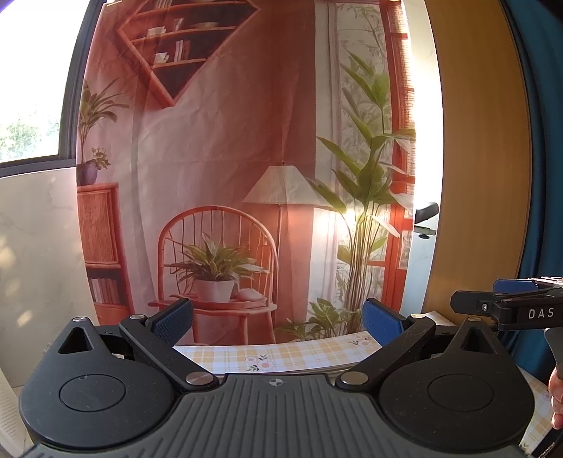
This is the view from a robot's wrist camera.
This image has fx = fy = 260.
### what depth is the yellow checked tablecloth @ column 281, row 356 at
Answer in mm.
587 millimetres.

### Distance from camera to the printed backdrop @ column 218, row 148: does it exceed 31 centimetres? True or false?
True.

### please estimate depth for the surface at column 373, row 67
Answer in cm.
73.1 centimetres.

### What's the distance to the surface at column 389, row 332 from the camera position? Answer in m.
0.106 metres.

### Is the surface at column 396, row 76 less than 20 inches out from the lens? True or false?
False.

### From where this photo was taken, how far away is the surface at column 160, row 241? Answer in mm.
815 millimetres.

